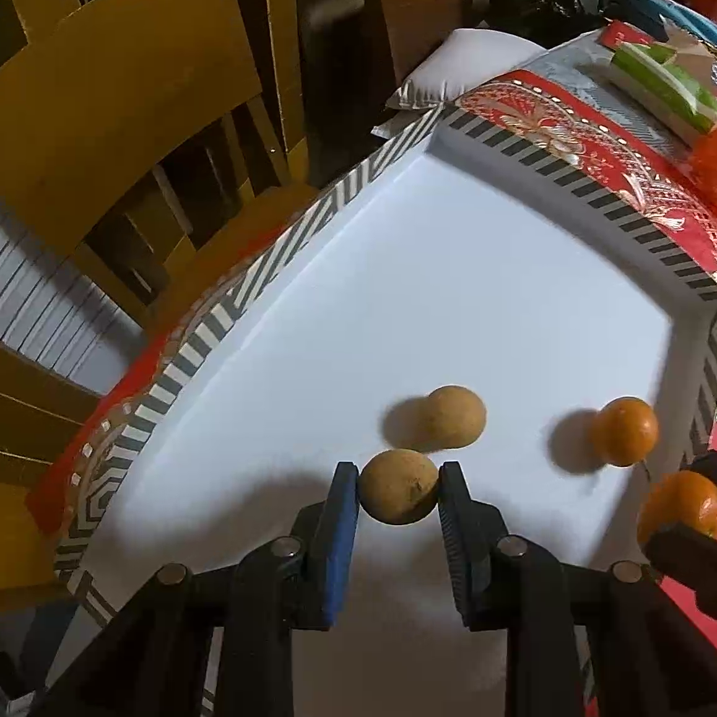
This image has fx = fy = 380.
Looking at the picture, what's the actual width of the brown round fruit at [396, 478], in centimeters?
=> 2.2
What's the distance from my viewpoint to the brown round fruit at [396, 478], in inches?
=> 4.2
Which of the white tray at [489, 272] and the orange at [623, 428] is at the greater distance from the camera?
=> white tray
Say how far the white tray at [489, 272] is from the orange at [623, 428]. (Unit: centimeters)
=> 10.5
